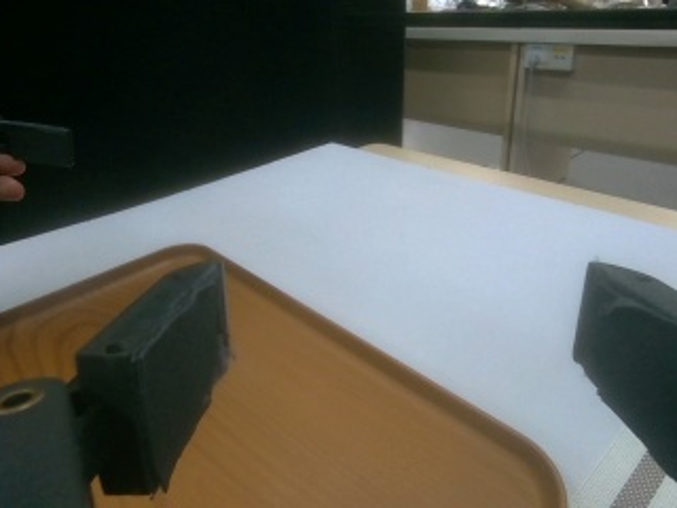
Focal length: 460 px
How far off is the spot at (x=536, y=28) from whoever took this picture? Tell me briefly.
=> I'd say 1.469 m.
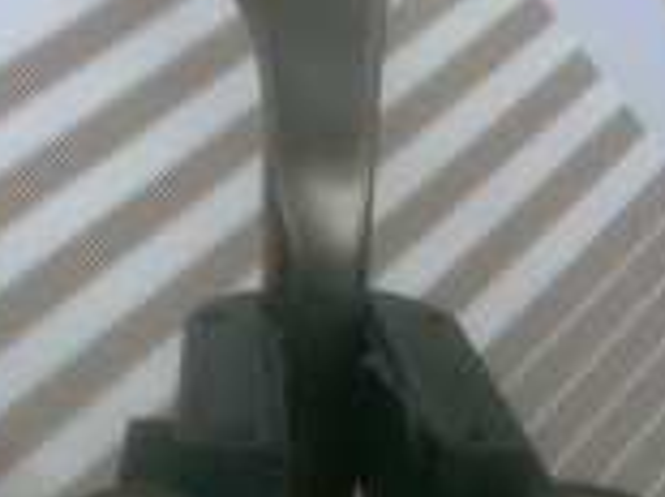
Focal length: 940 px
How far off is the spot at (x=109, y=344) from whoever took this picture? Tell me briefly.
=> I'd say 0.221 m.
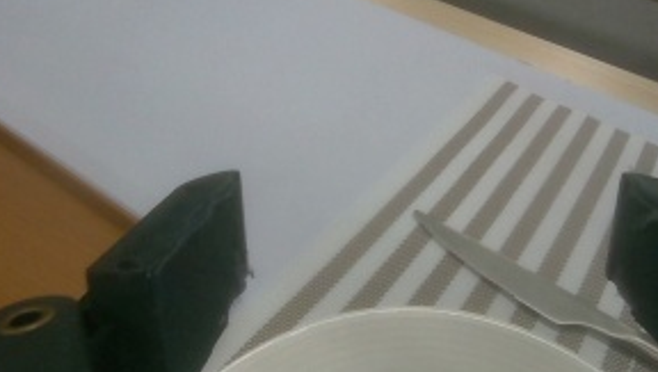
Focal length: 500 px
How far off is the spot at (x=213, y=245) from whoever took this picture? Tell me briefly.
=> I'd say 0.073 m.
